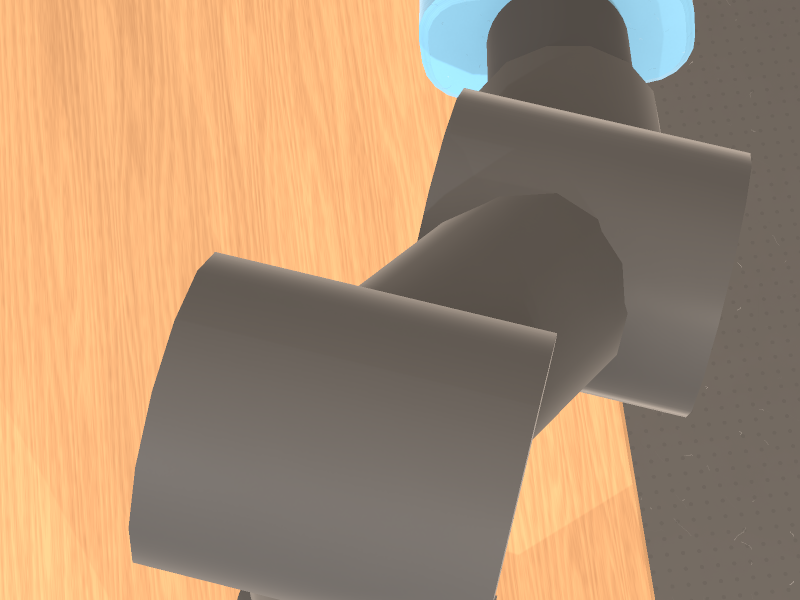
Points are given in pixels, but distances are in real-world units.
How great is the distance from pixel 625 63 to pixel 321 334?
21.1 centimetres

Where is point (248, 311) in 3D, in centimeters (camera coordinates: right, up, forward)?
(-3.7, -0.3, 48.0)

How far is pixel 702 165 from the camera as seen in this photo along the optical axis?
1.909 feet

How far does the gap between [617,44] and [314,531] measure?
265mm

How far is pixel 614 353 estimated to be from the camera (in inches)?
22.60

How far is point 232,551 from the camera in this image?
0.476 meters

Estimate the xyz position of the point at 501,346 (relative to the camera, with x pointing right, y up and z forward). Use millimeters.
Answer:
(25, -11, 481)

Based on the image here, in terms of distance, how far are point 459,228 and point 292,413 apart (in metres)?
0.107

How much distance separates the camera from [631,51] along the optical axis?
27.86 inches

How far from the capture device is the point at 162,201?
3.178ft

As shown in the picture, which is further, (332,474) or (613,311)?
(613,311)

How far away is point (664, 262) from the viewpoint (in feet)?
1.858

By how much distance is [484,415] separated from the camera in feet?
1.530

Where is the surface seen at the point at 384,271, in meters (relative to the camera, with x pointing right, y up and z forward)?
(-0.004, 0.008, 0.539)

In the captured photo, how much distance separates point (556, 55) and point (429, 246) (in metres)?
0.123

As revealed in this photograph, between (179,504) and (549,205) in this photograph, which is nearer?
(179,504)

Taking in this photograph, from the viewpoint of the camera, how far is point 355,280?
3.129 feet

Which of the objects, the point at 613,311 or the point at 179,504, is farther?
the point at 613,311

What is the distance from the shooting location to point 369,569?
0.471 meters

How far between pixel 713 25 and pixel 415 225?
1184mm

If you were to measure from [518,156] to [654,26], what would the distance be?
0.148m
